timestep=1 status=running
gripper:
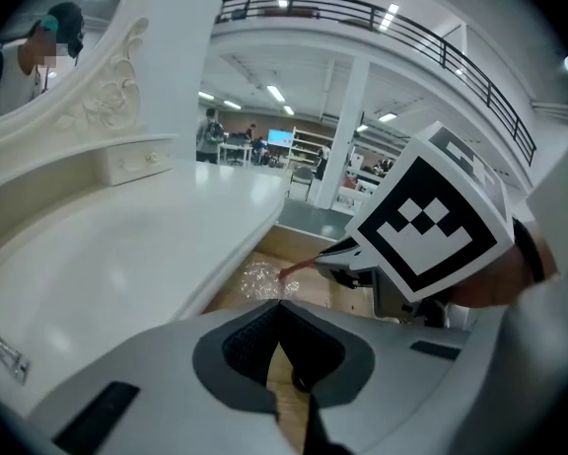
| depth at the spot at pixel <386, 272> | 0.076 metres |
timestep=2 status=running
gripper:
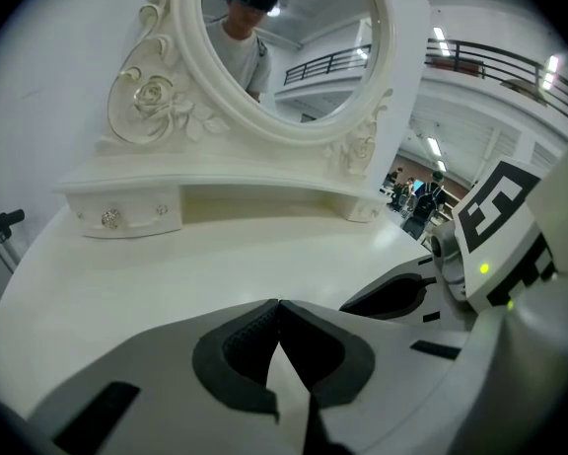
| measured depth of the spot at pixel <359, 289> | 0.202 metres |
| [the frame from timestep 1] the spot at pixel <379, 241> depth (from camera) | 0.077 metres |
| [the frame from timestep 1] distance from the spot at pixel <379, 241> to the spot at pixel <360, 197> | 3.043 metres |
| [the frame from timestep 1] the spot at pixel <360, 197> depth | 2.700 metres |
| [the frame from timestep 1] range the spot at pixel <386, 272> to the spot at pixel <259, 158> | 4.910 metres |
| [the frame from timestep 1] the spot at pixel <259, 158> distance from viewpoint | 4.389 metres |
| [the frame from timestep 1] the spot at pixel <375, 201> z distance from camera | 0.075 metres |
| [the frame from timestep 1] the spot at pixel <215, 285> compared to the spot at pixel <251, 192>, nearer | The spot at pixel <215, 285> |
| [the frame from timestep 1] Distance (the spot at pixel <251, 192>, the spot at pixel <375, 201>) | 0.225 metres |
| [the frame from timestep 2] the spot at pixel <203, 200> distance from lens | 0.276 metres |
